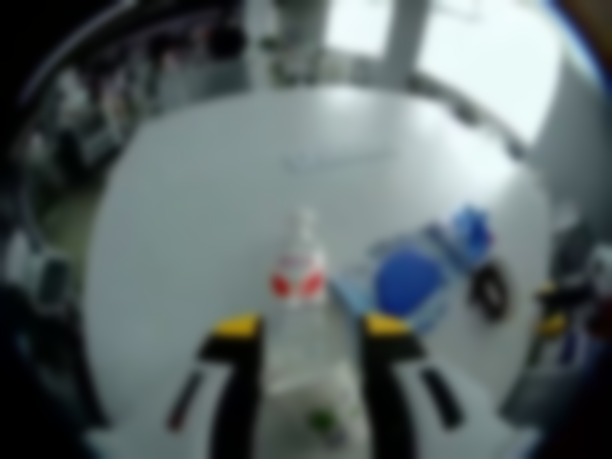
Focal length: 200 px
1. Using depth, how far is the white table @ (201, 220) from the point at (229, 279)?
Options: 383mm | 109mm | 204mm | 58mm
109mm
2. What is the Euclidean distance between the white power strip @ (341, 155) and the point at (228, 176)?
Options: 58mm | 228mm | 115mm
228mm
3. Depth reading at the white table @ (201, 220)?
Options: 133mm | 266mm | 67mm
266mm
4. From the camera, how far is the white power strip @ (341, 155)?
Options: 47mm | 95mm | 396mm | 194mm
396mm
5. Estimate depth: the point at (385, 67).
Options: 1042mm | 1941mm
1042mm
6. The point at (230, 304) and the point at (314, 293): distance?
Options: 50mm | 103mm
103mm
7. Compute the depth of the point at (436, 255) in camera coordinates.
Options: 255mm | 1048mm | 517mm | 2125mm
255mm
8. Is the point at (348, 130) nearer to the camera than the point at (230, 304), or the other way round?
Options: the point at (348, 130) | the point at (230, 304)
the point at (230, 304)
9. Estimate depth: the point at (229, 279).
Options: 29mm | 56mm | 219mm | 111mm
219mm
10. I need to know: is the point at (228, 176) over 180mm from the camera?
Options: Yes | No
Yes
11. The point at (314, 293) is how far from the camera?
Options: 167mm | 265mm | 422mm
167mm
